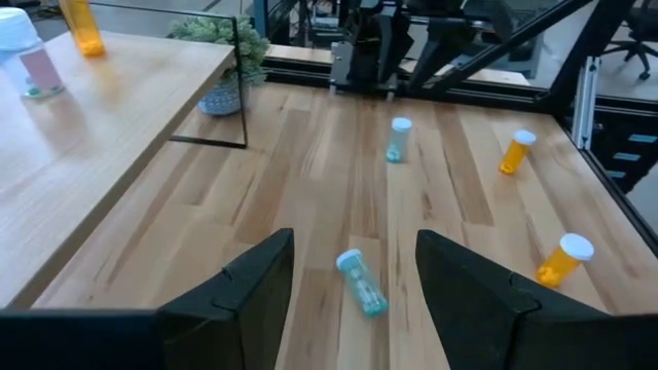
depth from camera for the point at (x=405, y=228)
0.393m
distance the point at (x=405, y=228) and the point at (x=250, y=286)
0.344m
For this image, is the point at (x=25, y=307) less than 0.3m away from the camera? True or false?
true
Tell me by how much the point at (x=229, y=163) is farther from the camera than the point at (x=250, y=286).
0.389m
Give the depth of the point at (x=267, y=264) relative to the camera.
0.077m
